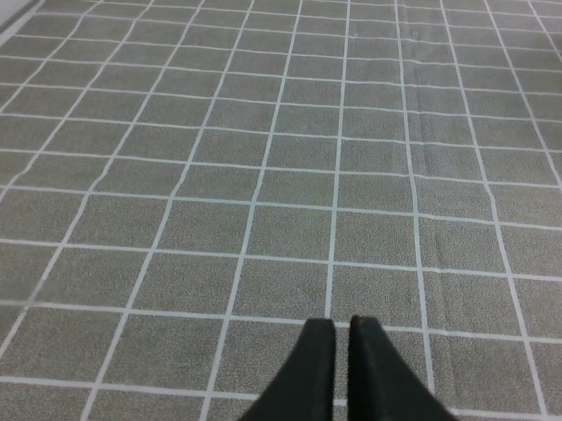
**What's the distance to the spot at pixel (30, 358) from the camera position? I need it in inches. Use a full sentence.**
In this image, the depth of the spot at pixel (30, 358) is roughly 9.6in.

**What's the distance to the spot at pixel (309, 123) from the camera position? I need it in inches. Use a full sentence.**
In this image, the depth of the spot at pixel (309, 123) is roughly 15.0in.

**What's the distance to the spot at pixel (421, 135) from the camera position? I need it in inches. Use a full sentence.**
In this image, the depth of the spot at pixel (421, 135) is roughly 14.6in.

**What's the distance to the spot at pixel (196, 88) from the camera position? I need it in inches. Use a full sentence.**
In this image, the depth of the spot at pixel (196, 88) is roughly 16.4in.

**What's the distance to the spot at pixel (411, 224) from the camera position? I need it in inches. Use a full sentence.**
In this image, the depth of the spot at pixel (411, 224) is roughly 12.0in.

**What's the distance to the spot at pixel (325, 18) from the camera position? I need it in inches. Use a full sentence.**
In this image, the depth of the spot at pixel (325, 18) is roughly 20.4in.

